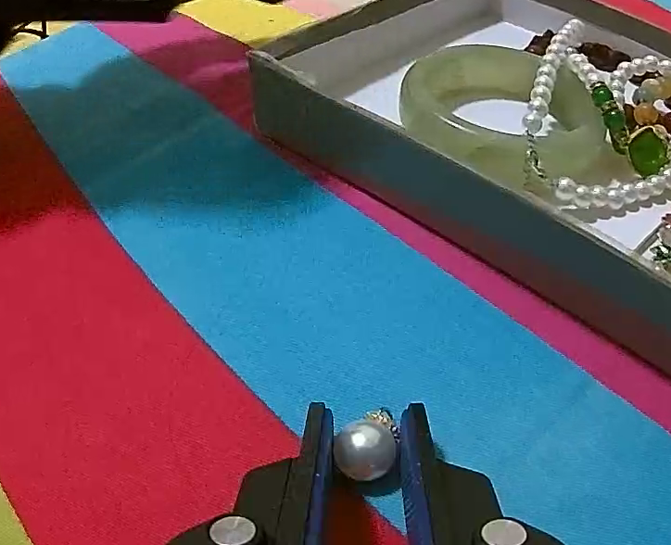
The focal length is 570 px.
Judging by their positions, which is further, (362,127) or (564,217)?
(362,127)

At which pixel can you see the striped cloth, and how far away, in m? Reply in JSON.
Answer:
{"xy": [172, 247], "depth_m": 0.174}

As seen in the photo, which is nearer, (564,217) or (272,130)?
(564,217)

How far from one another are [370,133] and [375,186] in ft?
0.067

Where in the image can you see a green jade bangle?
(487, 108)

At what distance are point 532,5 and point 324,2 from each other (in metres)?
0.119

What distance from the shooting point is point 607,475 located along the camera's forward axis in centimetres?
12.0

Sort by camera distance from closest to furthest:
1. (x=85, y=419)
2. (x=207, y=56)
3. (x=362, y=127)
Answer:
(x=85, y=419) → (x=362, y=127) → (x=207, y=56)

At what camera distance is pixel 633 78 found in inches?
8.84

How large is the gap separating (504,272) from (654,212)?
0.068 metres

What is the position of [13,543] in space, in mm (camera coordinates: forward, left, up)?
(111, 79, -65)

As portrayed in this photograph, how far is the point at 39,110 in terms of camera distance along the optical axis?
23.9 cm

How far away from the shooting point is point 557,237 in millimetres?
137

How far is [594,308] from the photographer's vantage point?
142 millimetres

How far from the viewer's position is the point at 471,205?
15.6cm

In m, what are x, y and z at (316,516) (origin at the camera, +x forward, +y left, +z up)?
(0.085, 0.003, -0.039)

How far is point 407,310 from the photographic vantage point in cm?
15.6

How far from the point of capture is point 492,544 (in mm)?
73

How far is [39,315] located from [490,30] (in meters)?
0.251
